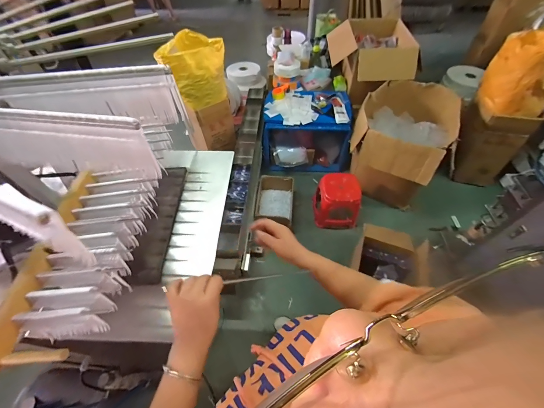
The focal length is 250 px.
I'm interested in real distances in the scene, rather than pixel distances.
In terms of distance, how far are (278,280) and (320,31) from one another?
2093mm

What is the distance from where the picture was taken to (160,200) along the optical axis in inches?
22.16

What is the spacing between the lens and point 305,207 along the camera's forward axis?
1927 mm

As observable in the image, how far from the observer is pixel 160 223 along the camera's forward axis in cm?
53.2

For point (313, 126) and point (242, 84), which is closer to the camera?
point (313, 126)

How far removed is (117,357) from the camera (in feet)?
3.00

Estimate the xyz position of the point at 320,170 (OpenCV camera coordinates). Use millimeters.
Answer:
(388, -267, 1978)

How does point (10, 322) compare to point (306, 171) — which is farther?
point (306, 171)

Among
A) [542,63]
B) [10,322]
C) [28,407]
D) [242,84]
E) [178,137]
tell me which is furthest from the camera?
[242,84]

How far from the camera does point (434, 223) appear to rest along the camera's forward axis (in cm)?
170.5

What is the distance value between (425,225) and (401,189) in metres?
0.33

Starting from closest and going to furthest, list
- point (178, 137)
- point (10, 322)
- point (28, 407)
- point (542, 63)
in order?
1. point (10, 322)
2. point (28, 407)
3. point (542, 63)
4. point (178, 137)

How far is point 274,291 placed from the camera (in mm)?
1457

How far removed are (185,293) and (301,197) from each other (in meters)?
1.60

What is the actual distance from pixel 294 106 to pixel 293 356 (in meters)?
1.78

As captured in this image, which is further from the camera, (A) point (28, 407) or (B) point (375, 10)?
(B) point (375, 10)

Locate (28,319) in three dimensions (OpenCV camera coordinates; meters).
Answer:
(-0.308, 0.147, 0.313)

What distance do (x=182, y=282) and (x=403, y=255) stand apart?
1.25 metres

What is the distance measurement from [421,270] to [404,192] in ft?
1.93

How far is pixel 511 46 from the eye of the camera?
4.534 ft

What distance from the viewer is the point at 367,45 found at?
6.443ft

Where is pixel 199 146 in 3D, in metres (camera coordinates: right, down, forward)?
(-0.574, -0.456, 1.967)

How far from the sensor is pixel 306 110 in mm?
1782
